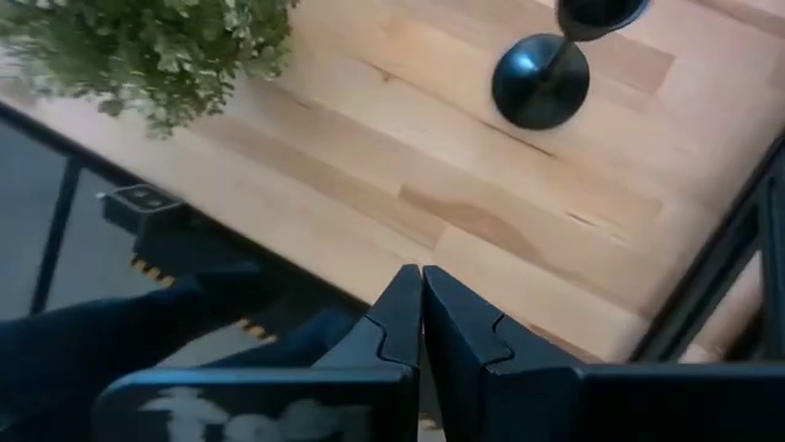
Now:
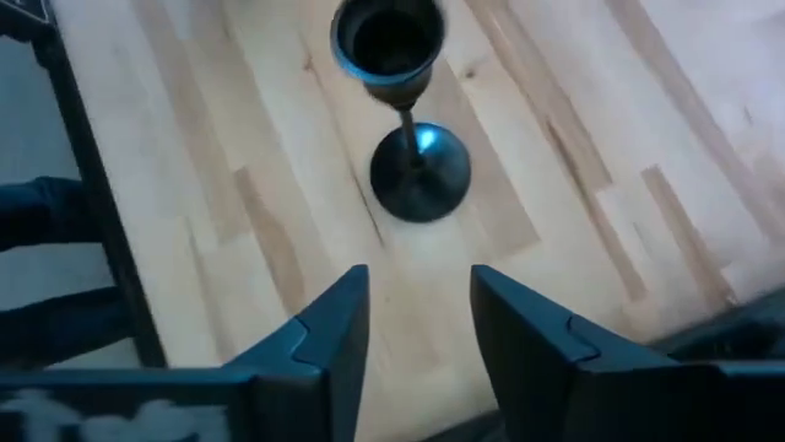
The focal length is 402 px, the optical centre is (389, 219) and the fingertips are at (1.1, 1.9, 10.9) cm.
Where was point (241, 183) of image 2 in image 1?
[410, 198]
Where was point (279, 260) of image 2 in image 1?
[485, 229]
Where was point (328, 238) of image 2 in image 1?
[512, 186]
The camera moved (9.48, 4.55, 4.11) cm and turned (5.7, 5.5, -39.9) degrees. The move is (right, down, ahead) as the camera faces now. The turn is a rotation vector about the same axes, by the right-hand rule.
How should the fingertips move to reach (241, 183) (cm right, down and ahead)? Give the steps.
Same point in image 1: (410, 198)
Lens distortion: small
Without the rotation = (410, 198) rotated by (-5.7, -5.5, 39.9) degrees = (370, 240)
Parallax in x = 370 - 241 = 129 px
Pixels from centre = 370 - 389 = -19 px
Depth = (focal length * move right - pixels from centre * move ahead) / parallax = (402 * 9.48 - (-19) * 4.11) / 129 = (3810.96 - (-78.09)) / 129 = 3889.05 / 129 = 30.1 cm
Right of the camera = (x - centre x) * depth / focal length = (241 - 389) * 30.1 / 402 = -11.1 cm
Down from the camera = (y - centre y) * depth / focal length = (183 - 219) * 30.1 / 402 = -2.7 cm
From the fingertips = (right, down, depth) - fingertips = (-11.1, -2.7, 30.1) - (1.1, 1.9, 10.9) = (-12.2, -4.6, 19.2) cm
Between the fingers? no
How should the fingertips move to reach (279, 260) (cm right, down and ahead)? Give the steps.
Same point in image 1: (485, 229)
Lens distortion: small
Without the rotation = (485, 229) rotated by (-5.7, -5.5, 39.9) degrees = (407, 312)
Parallax in x = 407 - 279 = 128 px
Pixels from centre = 407 - 389 = 18 px
Depth = (focal length * move right - pixels from centre * move ahead) / parallax = (402 * 9.48 - 18 * 4.11) / 128 = (3810.96 - 73.98) / 128 = 3736.98 / 128 = 29.2 cm
Right of the camera = (x - centre x) * depth / focal length = (279 - 389) * 29.2 / 402 = -8.0 cm
Down from the camera = (y - centre y) * depth / focal length = (260 - 219) * 29.2 / 402 = 3.0 cm
From the fingertips = (right, down, depth) - fingertips = (-8.0, 3.0, 29.2) - (1.1, 1.9, 10.9) = (-9.1, 1.1, 18.3) cm
Between the fingers? no
